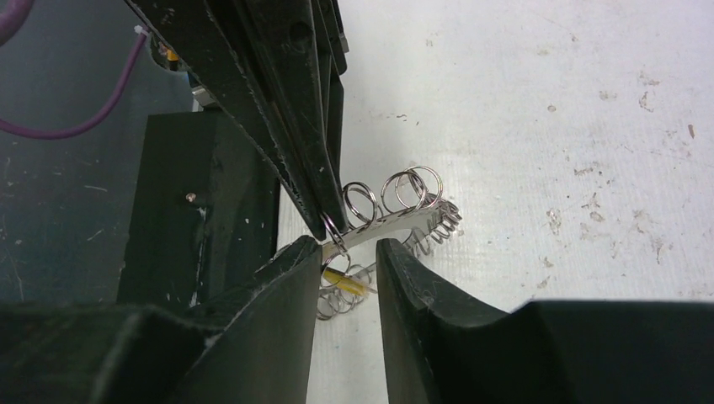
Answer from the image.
Has the spot at pixel <226, 88> got more than 200 mm of space between it and the camera? (yes/no)
Answer: No.
Tell me: the spot at pixel <668, 228> or the spot at pixel <180, 117>, which is nearer the camera?
Answer: The spot at pixel <668, 228>.
How far into the scene is the spot at pixel <128, 115>, counting from the camera?
Answer: 365 mm.
So how far away from us is the spot at pixel <482, 220> in this picture?
Answer: 296 mm.
So is the spot at pixel <632, 105> further from the camera than 700 mm, would you say? (yes/no)
Answer: No.
How distant is the spot at pixel <180, 117> from the spot at pixel <668, 228>?
Answer: 432 mm.
Q: distance between the spot at pixel <226, 88> and the spot at pixel <632, 105>?
Answer: 340 mm.
